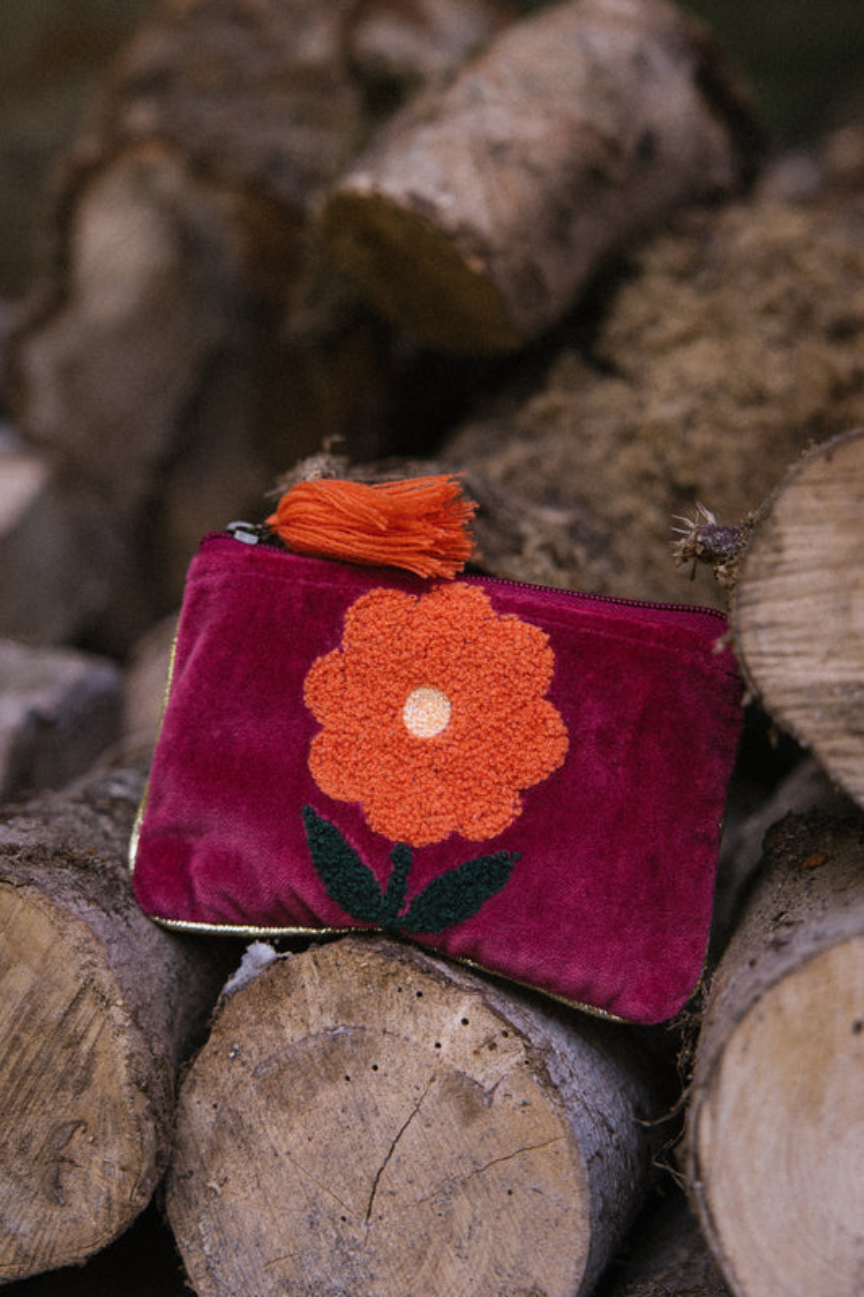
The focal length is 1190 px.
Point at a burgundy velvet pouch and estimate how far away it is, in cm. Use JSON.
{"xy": [444, 770], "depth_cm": 35.4}
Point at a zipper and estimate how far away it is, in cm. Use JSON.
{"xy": [620, 600], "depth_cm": 36.4}
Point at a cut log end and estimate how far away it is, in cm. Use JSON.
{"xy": [417, 273], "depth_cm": 50.8}
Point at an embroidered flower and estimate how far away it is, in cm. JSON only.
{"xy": [435, 714], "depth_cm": 35.6}
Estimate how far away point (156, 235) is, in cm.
62.2
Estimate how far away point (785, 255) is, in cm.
52.2
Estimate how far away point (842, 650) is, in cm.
28.4
